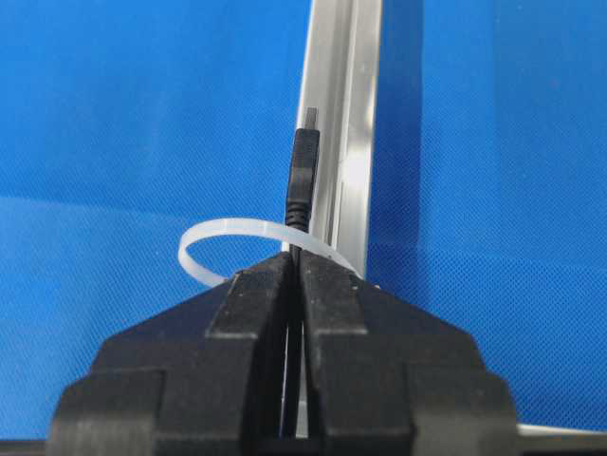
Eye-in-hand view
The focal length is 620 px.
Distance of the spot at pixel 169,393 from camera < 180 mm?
Yep
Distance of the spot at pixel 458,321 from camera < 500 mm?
Yep
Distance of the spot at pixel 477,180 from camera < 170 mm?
Nope
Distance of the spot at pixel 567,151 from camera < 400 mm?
Yep
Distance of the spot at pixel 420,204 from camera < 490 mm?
Yep
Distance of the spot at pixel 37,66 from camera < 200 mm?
Nope
